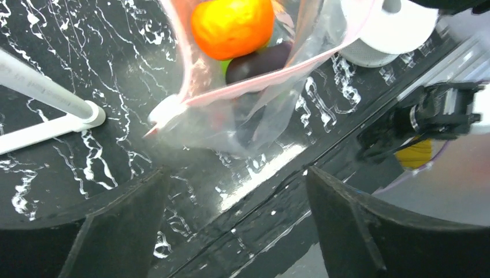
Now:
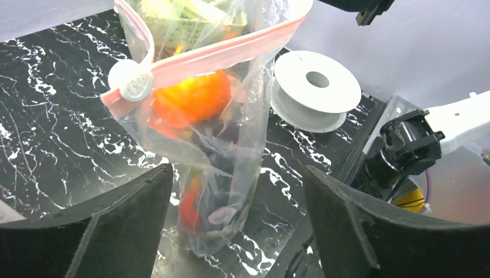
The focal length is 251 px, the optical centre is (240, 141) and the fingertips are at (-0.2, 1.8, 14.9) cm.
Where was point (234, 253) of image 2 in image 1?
[244, 160]
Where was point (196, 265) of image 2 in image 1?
[213, 160]
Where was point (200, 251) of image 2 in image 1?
[217, 152]
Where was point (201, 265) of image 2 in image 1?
[216, 161]
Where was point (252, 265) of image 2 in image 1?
[255, 171]
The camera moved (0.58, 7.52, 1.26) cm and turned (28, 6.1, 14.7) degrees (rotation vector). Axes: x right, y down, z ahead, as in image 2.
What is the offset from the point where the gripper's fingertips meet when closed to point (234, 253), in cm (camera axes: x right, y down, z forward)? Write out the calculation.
Same point in image 1: (244, 160)
Lens distortion: small
With the camera's turn undone = (244, 160) rotated by (-28, -6.1, -14.7) degrees = (239, 300)
Parallax in y = 300 − 253 = 47 px
Pixels from centre = 300 − 141 = 159 px
Depth = (focal length × move down − pixels from centre × move ahead) / parallax = (251 × 7.52 − 159 × 1.26) / 47 = (1887.52 − 200.34) / 47 = 1687.18 / 47 = 35.9 cm
Right of the camera = (x − centre x) × depth / focal length = (234 − 240) × 35.9 / 251 = -0.9 cm
Down from the camera = (y − centre y) × depth / focal length = (253 − 141) × 35.9 / 251 = 16.0 cm
From the fingertips = (right, down, depth) − fingertips = (-0.9, 16.0, 35.9) − (-0.2, 1.8, 14.9) = (-0.7, 14.2, 21.0) cm
If I closed now, would that point be between the fingertips? no
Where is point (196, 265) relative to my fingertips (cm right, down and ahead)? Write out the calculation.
Same point in image 1: (213, 160)
Lens distortion: small
With the camera's turn undone = (213, 160) rotated by (-28, -6.1, -14.7) degrees = (203, 312)
Parallax in y = 312 − 265 = 47 px
Pixels from centre = 312 − 141 = 171 px
Depth = (focal length × move down − pixels from centre × move ahead) / parallax = (251 × 7.52 − 171 × 1.26) / 47 = (1887.52 − 215.46) / 47 = 1672.06 / 47 = 35.6 cm
Right of the camera ≈ -6.3 cm
Down from the camera ≈ 17.8 cm
From the fingertips = (right, down, depth) − fingertips = (-6.3, 17.8, 35.6) − (-0.2, 1.8, 14.9) = (-6.1, 16.0, 20.7) cm
If I closed now, would that point be between the fingertips? no
